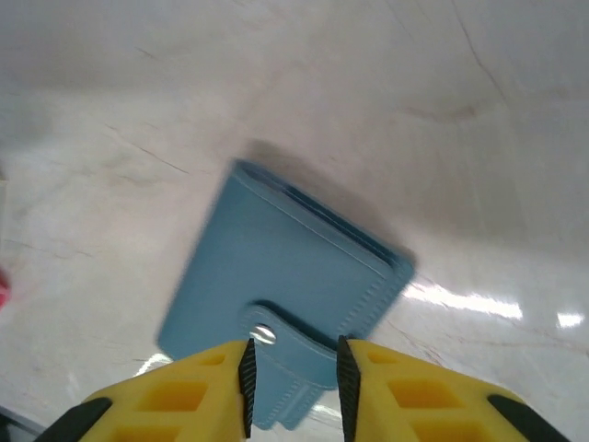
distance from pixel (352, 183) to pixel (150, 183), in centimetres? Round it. The distance is about 10 cm.
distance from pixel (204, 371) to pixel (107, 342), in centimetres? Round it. The distance is about 18 cm.
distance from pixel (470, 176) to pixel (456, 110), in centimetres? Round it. The distance is about 2 cm.
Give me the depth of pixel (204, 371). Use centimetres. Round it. Roughly 7 cm.
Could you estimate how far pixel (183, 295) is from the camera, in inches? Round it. 6 in from the camera.
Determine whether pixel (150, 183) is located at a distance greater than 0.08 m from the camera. yes
